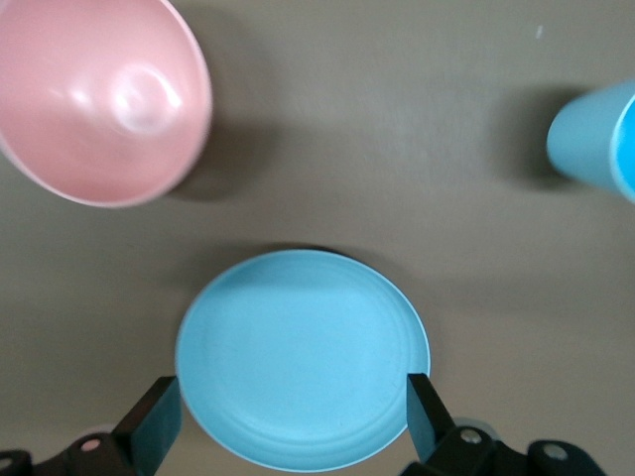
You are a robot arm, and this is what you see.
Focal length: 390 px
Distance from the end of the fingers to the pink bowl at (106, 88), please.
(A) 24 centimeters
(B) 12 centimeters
(A)

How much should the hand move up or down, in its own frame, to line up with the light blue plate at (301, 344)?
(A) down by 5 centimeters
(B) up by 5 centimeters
(A)

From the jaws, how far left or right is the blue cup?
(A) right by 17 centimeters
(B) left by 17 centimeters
(A)

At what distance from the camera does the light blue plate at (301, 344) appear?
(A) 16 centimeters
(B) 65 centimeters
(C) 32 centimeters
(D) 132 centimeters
(C)

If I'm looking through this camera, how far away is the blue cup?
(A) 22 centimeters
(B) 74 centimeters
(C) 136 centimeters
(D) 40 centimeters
(A)

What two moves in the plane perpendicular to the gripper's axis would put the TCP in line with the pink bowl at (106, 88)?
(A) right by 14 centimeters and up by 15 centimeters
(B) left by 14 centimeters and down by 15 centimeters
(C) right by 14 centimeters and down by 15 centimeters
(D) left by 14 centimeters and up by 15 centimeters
(D)

